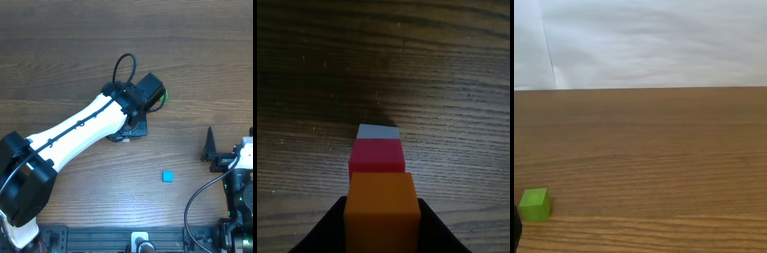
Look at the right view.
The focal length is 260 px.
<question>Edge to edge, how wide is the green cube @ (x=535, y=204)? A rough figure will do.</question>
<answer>Around 4 cm across.</answer>
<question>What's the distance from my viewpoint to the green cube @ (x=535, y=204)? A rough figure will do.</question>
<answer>I'd say 29 cm.</answer>
